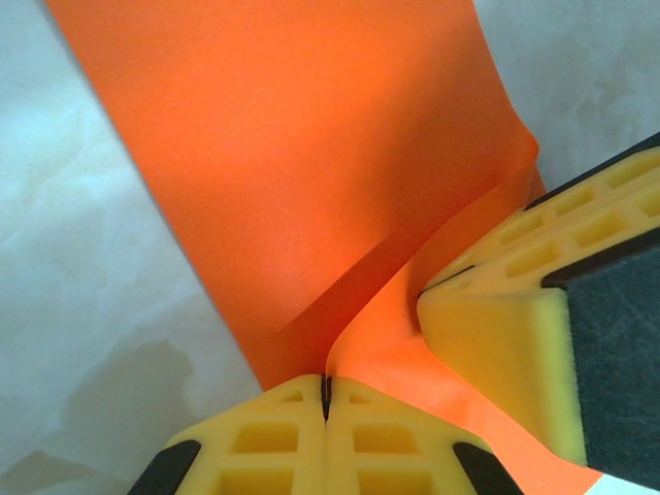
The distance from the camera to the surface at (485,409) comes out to 0.112 m.
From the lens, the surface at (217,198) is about 0.089 m away.
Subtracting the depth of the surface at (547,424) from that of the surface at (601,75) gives 0.057 m.
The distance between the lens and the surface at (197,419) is 0.088 m.
